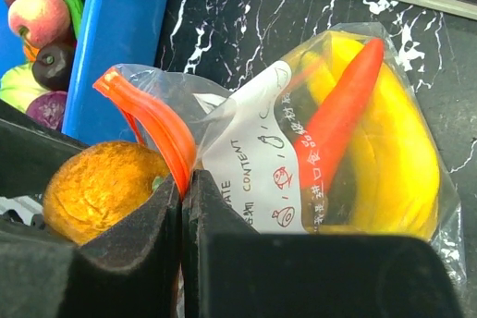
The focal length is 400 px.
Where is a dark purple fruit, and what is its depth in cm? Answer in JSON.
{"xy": [53, 65], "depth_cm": 47.5}
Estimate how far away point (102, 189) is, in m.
0.155
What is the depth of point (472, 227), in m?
0.289
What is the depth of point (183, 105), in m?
0.147
